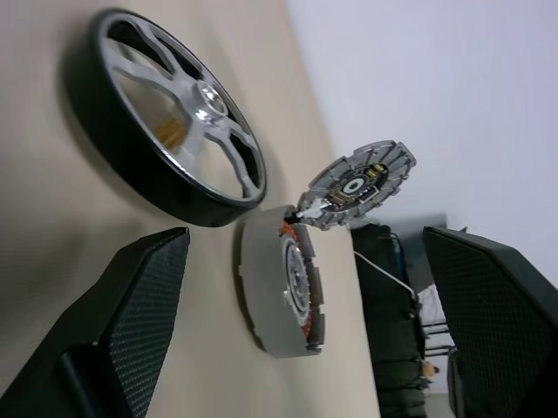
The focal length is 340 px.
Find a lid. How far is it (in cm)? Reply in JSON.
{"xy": [357, 182], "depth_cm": 25.4}
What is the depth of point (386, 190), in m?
0.273
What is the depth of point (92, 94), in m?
0.095
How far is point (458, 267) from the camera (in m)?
0.083
